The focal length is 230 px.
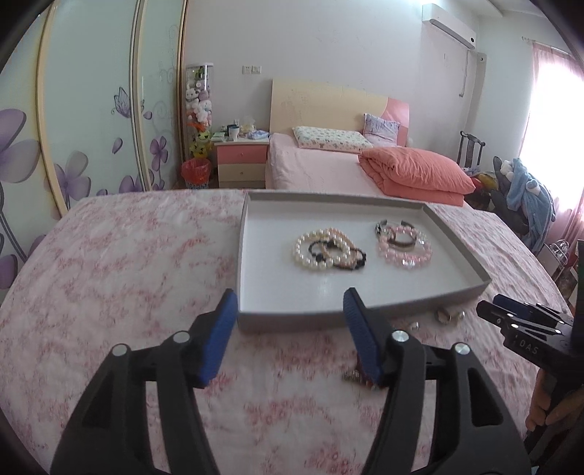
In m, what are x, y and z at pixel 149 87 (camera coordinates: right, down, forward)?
(-0.975, -1.040, 1.051)

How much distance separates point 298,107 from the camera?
1834 mm

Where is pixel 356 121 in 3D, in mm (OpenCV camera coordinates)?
(655, -1165, 1956)

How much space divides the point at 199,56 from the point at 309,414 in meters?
2.38

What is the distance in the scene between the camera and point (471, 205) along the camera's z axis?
1.76 meters

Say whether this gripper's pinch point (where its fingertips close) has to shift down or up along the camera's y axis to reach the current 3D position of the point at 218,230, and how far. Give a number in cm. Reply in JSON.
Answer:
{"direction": "up", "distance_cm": 4.5}

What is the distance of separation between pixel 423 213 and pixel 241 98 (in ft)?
6.59

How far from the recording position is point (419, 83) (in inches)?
69.29

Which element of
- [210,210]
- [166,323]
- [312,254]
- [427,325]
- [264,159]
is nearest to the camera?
[166,323]

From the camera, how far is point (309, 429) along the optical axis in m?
0.12

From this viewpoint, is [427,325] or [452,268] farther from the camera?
[452,268]

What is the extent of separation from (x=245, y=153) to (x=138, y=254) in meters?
1.70

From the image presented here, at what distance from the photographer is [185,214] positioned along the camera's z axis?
324 mm

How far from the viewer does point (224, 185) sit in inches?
75.34

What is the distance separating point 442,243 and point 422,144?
261.1 cm

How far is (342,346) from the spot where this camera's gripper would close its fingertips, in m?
0.09

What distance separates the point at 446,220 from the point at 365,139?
65.21 inches

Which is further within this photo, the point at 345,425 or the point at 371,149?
the point at 371,149

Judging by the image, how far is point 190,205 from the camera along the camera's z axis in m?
0.35

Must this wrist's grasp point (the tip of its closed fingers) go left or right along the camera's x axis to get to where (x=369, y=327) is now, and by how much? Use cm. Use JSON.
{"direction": "right", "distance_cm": 3.1}

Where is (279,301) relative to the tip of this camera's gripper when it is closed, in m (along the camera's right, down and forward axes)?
(-0.012, 0.028, 0.085)

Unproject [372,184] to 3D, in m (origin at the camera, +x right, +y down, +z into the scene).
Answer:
(0.494, -0.328, 1.276)

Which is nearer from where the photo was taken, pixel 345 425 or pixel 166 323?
pixel 345 425

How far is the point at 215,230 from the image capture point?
0.30m

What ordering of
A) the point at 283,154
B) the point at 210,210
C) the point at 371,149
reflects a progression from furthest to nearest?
1. the point at 283,154
2. the point at 371,149
3. the point at 210,210

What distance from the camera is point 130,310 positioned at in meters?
0.18

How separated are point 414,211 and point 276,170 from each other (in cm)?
110.9
